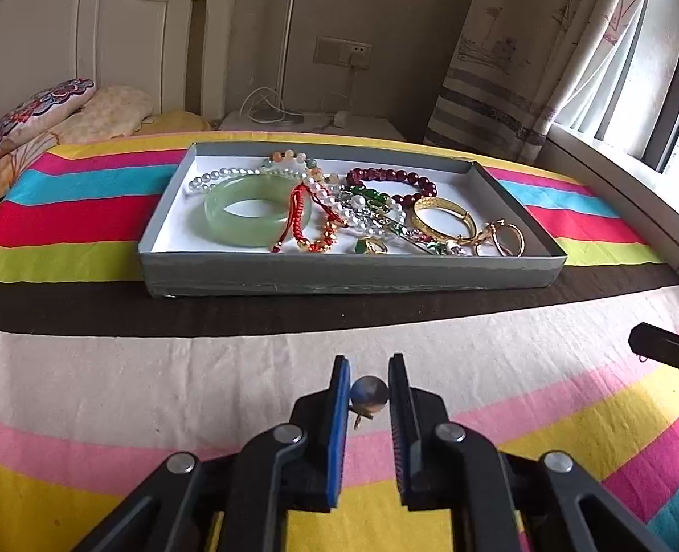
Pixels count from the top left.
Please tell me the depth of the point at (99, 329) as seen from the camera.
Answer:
163 millimeters.
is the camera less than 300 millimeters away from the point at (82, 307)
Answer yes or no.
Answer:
Yes.
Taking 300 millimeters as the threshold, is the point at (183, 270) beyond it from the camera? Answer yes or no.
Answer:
No.
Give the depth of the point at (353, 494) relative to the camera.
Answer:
123 millimeters.
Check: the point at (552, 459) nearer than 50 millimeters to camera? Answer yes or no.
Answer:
No.
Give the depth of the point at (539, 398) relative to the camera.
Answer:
166 millimeters.
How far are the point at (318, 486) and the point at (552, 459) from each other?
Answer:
53 millimeters.
